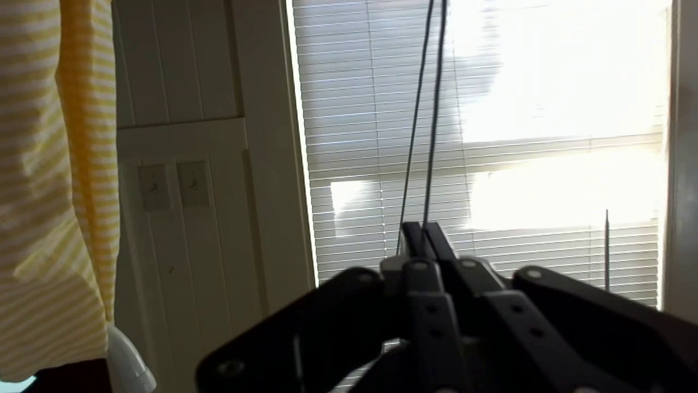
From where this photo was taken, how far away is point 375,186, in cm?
about 98.8 cm
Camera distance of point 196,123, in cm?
about 94.7 cm
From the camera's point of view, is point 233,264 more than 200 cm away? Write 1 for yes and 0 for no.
0
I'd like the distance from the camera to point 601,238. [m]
about 1.008 m
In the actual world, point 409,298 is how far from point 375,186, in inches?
about 35.0 in
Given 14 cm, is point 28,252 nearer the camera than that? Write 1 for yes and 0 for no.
0
